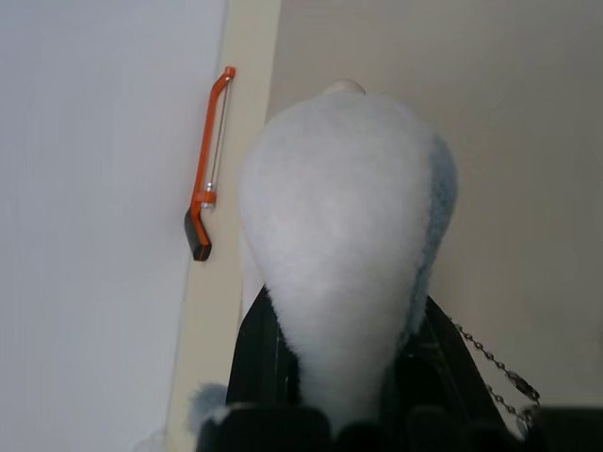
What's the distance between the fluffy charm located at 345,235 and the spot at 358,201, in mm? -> 6 mm
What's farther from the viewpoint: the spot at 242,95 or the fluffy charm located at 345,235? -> the spot at 242,95
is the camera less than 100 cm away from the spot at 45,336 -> yep
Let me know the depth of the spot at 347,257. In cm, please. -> 5.9 cm
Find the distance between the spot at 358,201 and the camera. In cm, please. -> 5.9 cm
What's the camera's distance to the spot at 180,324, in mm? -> 604 mm
